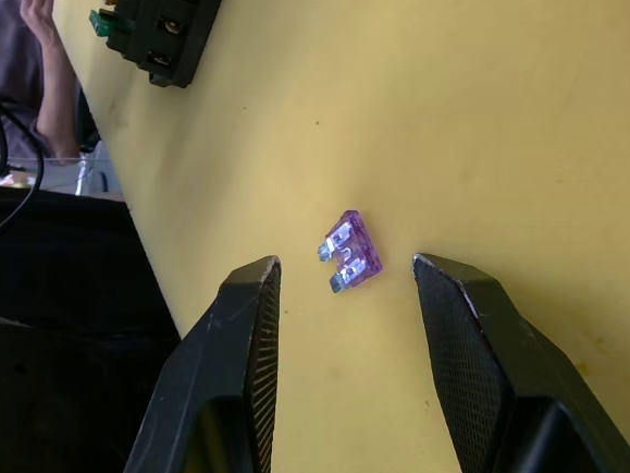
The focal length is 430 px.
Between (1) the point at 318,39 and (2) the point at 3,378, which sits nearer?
(1) the point at 318,39

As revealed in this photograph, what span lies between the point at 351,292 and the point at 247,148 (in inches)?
2.94

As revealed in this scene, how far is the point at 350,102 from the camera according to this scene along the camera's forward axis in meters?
0.123

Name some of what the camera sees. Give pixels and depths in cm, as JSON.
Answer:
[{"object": "purple fuse", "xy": [349, 254], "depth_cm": 11.3}, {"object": "fuse box", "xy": [164, 24], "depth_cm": 17.4}]

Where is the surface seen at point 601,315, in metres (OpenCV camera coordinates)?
(0.052, 0.014, 0.076)

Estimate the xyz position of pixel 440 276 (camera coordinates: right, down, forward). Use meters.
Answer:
(0.024, 0.008, 0.082)

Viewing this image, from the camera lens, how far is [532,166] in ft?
0.280

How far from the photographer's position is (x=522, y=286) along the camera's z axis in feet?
0.283

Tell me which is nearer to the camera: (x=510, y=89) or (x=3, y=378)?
(x=510, y=89)

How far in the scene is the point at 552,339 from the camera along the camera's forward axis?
0.081m

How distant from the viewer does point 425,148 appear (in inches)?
4.11

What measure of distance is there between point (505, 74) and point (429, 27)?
0.025m

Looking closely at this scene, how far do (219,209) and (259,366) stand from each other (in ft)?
0.393

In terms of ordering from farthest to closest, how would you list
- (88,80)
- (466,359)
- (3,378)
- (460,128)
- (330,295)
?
1. (88,80)
2. (3,378)
3. (330,295)
4. (460,128)
5. (466,359)

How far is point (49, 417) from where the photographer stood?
0.219m

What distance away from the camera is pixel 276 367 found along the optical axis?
0.085 meters

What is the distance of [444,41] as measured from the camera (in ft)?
0.331

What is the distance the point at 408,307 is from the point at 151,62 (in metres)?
0.153
